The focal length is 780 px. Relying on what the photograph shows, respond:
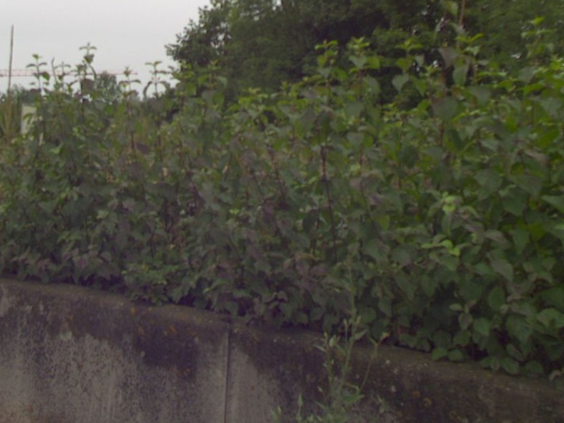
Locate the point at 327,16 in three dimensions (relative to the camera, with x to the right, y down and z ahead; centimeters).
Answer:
(199, -834, 3458)

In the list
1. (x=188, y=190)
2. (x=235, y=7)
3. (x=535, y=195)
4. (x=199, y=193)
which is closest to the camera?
(x=535, y=195)

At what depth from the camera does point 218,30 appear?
144ft

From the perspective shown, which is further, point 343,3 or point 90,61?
point 343,3

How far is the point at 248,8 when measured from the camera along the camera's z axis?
116 feet

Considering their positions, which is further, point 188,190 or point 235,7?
point 235,7

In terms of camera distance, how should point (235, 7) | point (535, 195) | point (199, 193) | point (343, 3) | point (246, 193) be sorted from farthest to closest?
point (235, 7) → point (343, 3) → point (246, 193) → point (199, 193) → point (535, 195)

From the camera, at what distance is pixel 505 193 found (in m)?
2.52

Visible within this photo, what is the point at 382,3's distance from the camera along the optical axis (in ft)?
104

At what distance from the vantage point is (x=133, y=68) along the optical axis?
341 centimetres

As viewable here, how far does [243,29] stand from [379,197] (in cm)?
3348

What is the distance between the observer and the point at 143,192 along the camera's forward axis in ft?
11.4

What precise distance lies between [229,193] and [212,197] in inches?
9.2

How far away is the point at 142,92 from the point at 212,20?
39.4 m

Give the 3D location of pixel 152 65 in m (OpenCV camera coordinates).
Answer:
(-0.49, -0.55, 2.94)

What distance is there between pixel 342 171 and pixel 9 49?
205 centimetres

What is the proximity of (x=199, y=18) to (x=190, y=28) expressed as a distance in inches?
60.7

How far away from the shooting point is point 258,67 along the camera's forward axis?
117 feet

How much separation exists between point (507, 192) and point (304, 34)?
34.7m

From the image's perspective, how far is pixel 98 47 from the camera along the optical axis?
370 cm

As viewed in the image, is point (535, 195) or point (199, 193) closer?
point (535, 195)

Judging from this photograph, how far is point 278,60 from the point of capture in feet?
116

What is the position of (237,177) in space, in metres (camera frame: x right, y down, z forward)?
(-0.19, -0.14, 3.37)
